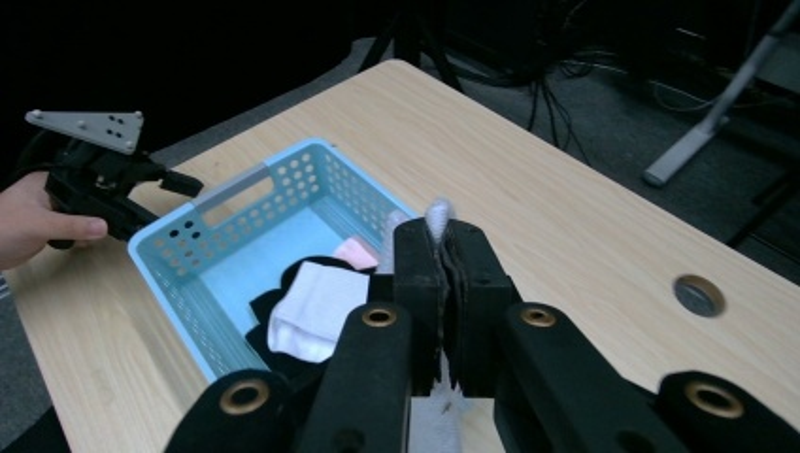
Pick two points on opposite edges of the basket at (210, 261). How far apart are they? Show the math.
Actual size ≈ 20.8 cm
Edges: (169, 320), (380, 187)
Apparent size = √((380 - 169)² + (320 - 187)²) = 249 px
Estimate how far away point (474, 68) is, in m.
1.831
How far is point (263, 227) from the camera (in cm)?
45.0
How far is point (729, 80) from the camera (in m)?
1.664
